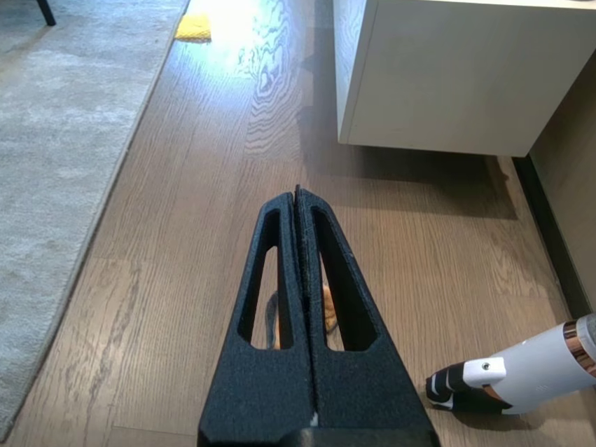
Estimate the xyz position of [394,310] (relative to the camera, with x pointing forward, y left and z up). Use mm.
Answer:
(835, -171, -157)

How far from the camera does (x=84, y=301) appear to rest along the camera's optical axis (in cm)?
77.5

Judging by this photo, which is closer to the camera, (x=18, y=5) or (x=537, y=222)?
(x=537, y=222)

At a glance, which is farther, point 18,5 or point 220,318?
point 18,5

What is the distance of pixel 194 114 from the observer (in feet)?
3.709

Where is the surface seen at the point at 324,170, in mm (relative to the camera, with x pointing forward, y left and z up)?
(1047, -55, 123)

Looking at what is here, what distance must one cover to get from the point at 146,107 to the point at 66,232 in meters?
0.426

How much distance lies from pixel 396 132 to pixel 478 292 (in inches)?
13.69

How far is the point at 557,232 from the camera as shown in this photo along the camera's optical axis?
92.5 centimetres

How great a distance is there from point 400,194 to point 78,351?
72.3 cm

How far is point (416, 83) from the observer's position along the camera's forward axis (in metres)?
0.832

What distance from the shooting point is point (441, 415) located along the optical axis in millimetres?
727

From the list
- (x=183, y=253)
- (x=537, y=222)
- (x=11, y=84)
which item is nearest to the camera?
(x=183, y=253)

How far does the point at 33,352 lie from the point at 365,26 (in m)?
0.768

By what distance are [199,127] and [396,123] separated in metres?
0.485

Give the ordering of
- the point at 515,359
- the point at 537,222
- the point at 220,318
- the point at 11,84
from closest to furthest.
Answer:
the point at 515,359 → the point at 220,318 → the point at 537,222 → the point at 11,84

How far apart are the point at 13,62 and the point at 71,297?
0.831m

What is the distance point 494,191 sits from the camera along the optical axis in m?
1.066

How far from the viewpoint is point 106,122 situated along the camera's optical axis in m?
1.073

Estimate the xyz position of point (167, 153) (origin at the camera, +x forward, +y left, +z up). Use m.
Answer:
(1.033, 0.312, 0.167)

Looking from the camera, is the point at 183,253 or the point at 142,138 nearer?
the point at 183,253

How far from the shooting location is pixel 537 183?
100.8cm

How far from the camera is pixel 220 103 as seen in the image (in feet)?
3.833
